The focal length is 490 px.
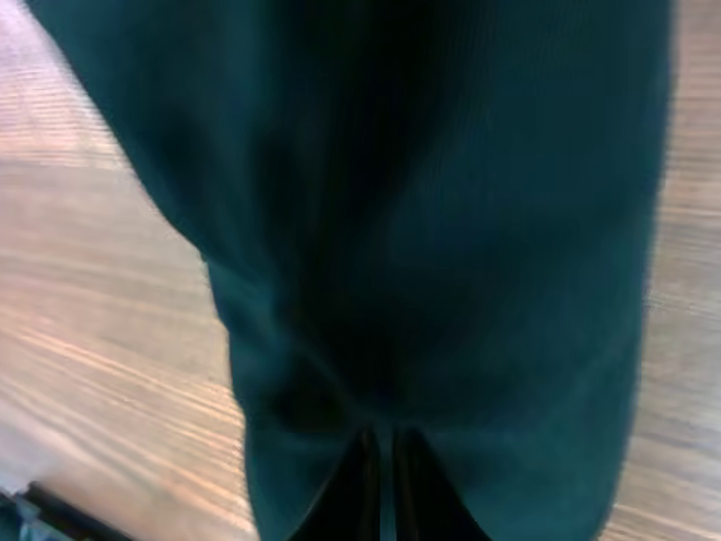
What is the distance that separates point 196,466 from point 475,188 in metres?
0.297

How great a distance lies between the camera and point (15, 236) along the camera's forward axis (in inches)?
13.27

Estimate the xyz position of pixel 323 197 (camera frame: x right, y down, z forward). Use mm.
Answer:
(-12, -25, 166)

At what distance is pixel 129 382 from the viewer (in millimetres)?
340

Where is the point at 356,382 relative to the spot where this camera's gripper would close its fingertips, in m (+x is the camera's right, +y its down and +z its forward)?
(-0.008, 0.004, 0.073)

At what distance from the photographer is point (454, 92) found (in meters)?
0.132

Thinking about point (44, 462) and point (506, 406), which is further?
point (44, 462)

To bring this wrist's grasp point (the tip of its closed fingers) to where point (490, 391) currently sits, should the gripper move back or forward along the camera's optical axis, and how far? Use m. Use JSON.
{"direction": "forward", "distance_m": 0.058}

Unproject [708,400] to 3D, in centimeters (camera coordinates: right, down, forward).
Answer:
(11.4, 4.2, 15.0)

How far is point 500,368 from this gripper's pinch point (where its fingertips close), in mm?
67

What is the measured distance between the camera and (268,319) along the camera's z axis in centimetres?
19.6

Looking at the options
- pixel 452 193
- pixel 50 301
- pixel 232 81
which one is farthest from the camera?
pixel 50 301

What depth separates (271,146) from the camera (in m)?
0.173

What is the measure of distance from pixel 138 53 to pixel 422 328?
0.167 meters

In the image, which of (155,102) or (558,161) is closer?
(558,161)

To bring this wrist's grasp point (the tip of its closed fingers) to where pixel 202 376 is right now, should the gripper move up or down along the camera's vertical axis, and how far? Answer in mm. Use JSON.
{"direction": "down", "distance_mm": 27}

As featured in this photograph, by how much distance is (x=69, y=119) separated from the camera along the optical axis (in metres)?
0.258

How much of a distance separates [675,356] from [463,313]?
7.1 cm

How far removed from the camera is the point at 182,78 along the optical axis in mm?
196

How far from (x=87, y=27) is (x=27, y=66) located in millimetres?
60

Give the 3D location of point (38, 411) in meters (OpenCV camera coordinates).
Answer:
(-0.283, 0.124, 0.448)

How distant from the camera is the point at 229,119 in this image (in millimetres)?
183

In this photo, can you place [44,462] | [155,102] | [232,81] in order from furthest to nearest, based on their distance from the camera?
1. [44,462]
2. [155,102]
3. [232,81]

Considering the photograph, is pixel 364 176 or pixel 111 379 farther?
pixel 111 379

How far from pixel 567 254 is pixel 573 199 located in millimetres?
16

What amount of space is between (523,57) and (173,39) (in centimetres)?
14.4

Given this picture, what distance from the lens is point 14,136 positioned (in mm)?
289
